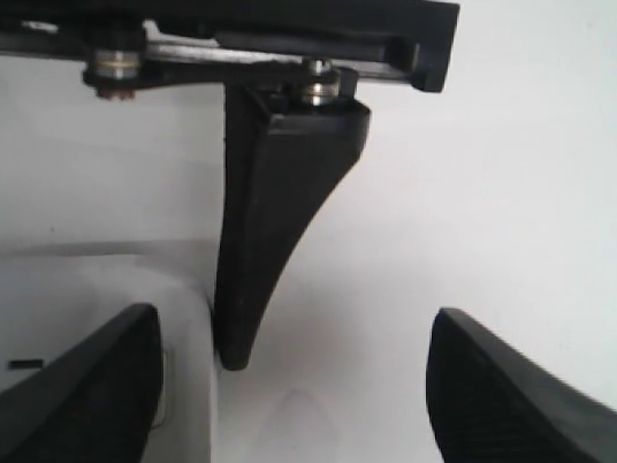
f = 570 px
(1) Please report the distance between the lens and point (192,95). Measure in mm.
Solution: 195 mm
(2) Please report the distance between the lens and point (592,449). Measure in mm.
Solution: 68 mm
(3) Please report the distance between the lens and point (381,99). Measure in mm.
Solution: 204 mm
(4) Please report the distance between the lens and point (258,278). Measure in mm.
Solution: 127 mm
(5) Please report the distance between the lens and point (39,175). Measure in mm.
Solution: 175 mm
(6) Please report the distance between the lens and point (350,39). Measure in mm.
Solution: 119 mm
